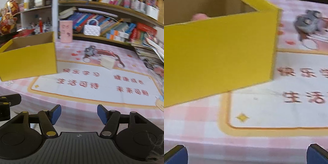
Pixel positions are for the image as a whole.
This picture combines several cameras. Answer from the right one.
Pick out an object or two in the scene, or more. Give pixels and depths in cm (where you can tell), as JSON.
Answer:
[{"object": "pink toy", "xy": [199, 16]}, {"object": "yellow cardboard box", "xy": [184, 55], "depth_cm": 26.0}, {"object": "grey toy", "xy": [308, 22], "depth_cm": 46.9}]

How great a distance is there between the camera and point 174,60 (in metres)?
0.257

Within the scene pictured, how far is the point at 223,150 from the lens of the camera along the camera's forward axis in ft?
0.839

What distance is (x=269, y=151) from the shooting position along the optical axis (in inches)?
10.01

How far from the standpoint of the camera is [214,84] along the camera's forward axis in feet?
1.002

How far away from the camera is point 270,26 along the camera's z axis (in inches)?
11.26

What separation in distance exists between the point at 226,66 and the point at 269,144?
0.115 meters

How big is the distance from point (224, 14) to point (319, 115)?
300 millimetres

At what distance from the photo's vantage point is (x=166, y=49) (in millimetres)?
244

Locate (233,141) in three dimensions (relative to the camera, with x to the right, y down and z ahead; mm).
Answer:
(-14, 70, 256)

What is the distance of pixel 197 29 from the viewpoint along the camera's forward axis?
24.7cm

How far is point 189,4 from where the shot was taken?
427 millimetres

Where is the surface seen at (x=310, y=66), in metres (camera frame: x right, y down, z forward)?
(0.116, -0.028, 0.391)

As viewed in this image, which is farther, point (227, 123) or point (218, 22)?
point (227, 123)

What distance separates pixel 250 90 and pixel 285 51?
14.0 centimetres

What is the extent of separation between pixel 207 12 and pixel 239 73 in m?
0.208

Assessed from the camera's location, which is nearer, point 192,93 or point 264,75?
point 192,93

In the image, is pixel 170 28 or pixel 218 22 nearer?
pixel 170 28
